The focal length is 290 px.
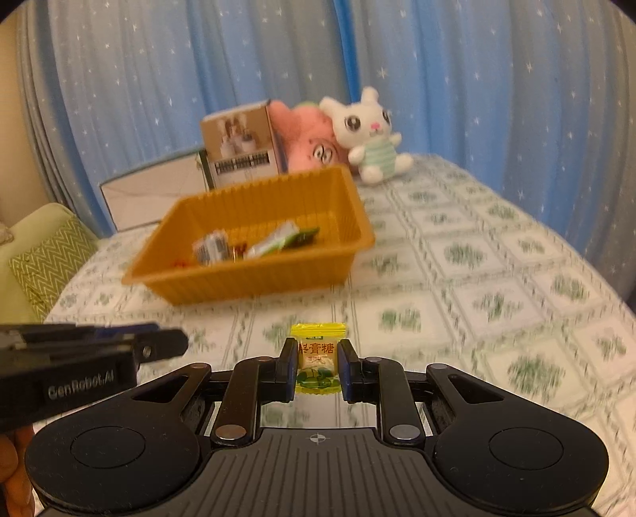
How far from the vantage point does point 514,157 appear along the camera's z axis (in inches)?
25.67

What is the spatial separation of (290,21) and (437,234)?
2.115 ft

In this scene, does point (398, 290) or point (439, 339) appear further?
point (398, 290)

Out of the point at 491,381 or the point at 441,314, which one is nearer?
the point at 491,381

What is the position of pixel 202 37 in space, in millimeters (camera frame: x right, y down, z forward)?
(-355, -733, 647)

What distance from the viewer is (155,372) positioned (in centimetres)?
25.0

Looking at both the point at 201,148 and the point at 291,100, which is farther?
the point at 291,100

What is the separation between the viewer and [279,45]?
611mm

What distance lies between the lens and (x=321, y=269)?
0.289m

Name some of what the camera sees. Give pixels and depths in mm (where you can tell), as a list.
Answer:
- yellow wrapped candy [318, 358]: 135 mm
- orange plastic tray [357, 214]: 299 mm
- green cushion [43, 250]

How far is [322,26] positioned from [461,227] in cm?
56.5

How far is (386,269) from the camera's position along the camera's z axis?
12.71 inches

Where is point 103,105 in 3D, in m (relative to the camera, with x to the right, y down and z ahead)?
(-0.843, -0.668, 0.806)

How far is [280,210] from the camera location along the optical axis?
1.433ft

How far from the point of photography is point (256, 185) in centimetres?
41.9

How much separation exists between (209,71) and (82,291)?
29.11 inches

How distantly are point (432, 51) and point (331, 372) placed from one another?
78.6 centimetres

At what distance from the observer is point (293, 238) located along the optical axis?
359 millimetres
